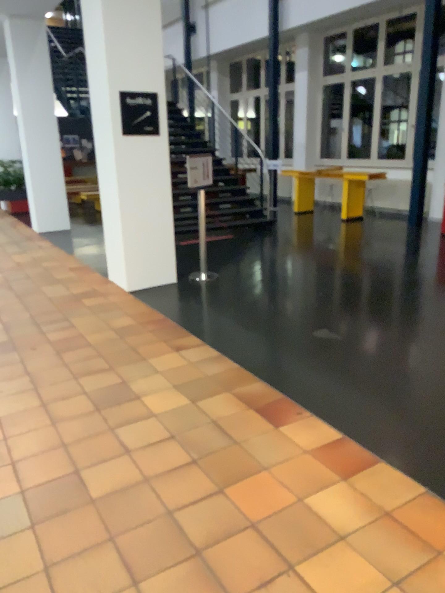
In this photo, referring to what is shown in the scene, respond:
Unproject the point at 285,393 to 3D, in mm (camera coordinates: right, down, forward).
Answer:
(389, 637, 2965)

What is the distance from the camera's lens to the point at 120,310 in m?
4.54

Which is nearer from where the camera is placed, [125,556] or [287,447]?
[125,556]

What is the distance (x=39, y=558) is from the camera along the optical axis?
182cm

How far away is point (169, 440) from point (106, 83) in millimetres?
3664

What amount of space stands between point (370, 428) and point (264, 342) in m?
1.30

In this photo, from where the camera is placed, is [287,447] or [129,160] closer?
[287,447]

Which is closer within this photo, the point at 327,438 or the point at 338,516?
the point at 338,516

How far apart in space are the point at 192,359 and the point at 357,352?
1196 mm

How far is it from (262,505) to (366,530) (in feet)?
1.39

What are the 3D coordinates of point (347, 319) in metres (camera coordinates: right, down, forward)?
(1.08, 0.26, 4.16)

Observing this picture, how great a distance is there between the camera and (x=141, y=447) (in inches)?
97.4

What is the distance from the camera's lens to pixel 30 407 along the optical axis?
9.50 ft

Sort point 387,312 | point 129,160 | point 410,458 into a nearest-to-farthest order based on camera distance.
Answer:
point 410,458, point 387,312, point 129,160

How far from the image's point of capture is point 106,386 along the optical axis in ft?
10.2

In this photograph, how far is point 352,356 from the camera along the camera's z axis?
11.3 ft

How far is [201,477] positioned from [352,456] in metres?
0.74

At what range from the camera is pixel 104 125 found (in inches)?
192

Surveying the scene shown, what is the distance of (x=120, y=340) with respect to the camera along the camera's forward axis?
3852mm

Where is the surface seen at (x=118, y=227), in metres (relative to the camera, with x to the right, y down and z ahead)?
(-1.06, -0.65, 4.98)

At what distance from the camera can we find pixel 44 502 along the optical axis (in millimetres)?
2100

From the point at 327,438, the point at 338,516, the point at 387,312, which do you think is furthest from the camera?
the point at 387,312

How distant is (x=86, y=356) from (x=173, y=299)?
1519 mm
